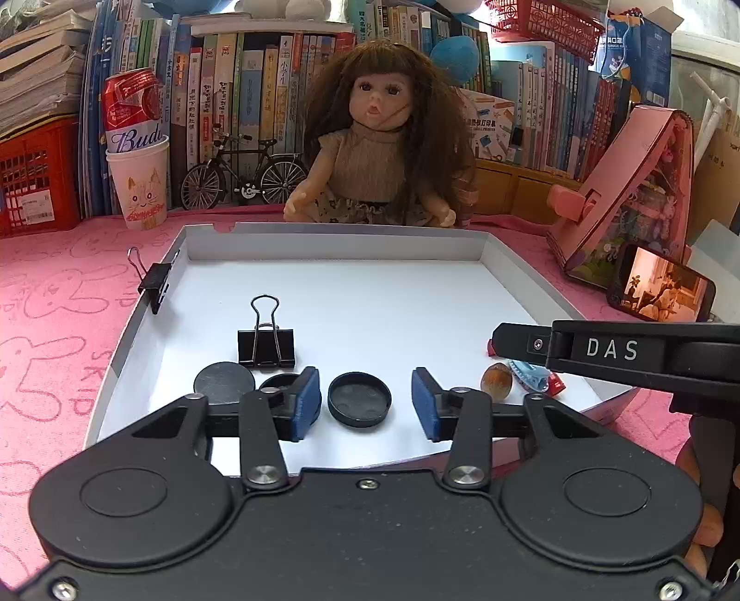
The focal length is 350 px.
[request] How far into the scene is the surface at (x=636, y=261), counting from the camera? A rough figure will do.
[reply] 31 centimeters
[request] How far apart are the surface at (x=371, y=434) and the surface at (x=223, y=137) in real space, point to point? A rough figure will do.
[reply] 40 centimeters
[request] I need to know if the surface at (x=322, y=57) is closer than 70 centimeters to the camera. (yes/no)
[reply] yes
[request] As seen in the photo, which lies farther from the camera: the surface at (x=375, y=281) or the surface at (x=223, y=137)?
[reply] the surface at (x=223, y=137)
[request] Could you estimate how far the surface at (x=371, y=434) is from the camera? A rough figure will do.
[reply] 16 centimeters
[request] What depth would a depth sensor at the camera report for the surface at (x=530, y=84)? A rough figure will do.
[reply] 42 centimeters
